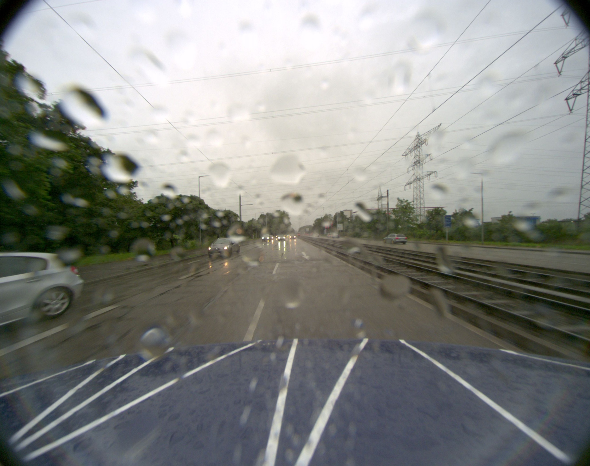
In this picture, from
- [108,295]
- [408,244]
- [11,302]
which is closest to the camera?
[11,302]

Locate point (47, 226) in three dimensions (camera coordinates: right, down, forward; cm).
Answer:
(-1529, -55, 1274)

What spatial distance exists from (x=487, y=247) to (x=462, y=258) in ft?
38.7

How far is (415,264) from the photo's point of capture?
1132cm

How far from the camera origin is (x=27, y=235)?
517 inches

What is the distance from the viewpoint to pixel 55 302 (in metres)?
4.21

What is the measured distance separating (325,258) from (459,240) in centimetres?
2760

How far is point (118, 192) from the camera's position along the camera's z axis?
28049 mm

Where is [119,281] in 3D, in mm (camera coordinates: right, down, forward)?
(-7225, 1873, 8495)

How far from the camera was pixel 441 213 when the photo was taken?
34.4 meters

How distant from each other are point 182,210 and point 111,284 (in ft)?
45.1

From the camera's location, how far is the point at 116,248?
878 inches

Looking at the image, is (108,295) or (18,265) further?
(108,295)

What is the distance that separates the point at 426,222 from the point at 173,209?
36425 millimetres

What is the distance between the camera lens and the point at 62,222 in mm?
13347

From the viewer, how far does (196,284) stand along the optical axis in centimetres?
739

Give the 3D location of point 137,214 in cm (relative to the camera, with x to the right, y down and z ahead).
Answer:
(-1550, -202, 2026)

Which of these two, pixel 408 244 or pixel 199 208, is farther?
pixel 408 244

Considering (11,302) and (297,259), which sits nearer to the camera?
(11,302)

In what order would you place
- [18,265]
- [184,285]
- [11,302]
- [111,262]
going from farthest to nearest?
[111,262] → [184,285] → [18,265] → [11,302]

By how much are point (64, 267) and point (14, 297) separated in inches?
45.3

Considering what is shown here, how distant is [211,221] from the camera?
24.0 m

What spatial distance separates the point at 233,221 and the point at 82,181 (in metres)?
18.5
